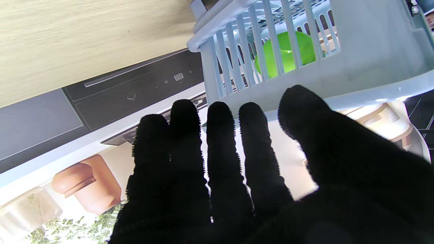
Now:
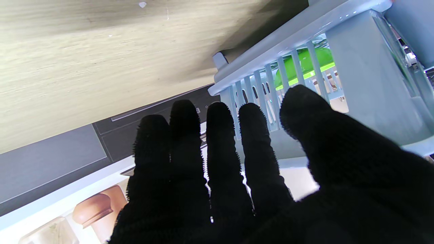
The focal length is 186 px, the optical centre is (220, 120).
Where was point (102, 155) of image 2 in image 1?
[78, 123]
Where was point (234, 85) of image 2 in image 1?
[215, 37]
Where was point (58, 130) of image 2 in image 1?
[21, 95]
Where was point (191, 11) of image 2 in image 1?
out of view
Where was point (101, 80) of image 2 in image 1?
[54, 26]
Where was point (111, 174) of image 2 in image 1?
[90, 143]
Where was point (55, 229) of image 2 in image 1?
[34, 199]
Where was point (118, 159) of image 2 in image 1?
[97, 127]
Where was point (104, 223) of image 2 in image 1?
[88, 191]
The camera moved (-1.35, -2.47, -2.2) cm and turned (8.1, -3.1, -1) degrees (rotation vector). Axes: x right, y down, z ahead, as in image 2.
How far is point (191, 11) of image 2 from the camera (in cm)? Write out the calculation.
Match in image 1: out of view, so can't triangulate
Estimated depth ≈ 18.5 cm
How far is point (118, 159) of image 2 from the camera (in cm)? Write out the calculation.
Match in image 1: (97, 127)
Lens distortion: small
Without the rotation = (97, 127) rotated by (-8.1, 3.1, 1) degrees = (109, 151)
Shift in x = 109 - 118 = -9 px, too small to triangulate
Estimated depth ≈ 48.6 cm
